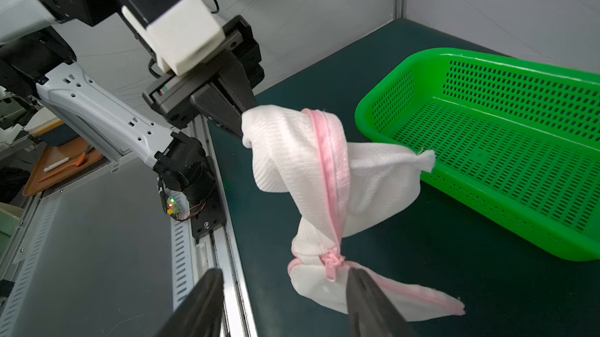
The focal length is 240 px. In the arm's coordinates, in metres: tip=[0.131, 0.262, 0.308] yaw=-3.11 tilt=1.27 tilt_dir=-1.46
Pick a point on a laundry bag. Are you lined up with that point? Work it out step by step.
Laundry bag: at (300, 163)
Going straight down, the gripper lands: below the image
Offset right in the image: about 0.011 m
Offset up in the image: about 0.055 m
Image right, in the arm's axes = (cos(yaw), sin(yaw)) = (cos(-3.11), sin(-3.11)) = (-1.000, -0.032)
Image up, in the arm's axes = (-sin(yaw), cos(yaw)) = (0.032, -1.000)
Move = offset right * image right + offset up * image up = 0.011 * (-1.000, -0.032) + 0.055 * (0.032, -1.000) = (-0.009, -0.055) m
Target = tip + move = (0.131, 0.262) + (-0.009, -0.055) = (0.122, 0.207) m
Length of the move = sqrt((-0.009)^2 + (-0.055)^2) = 0.056 m
Lined up (within 0.02 m)? 0.056 >= 0.02, so no
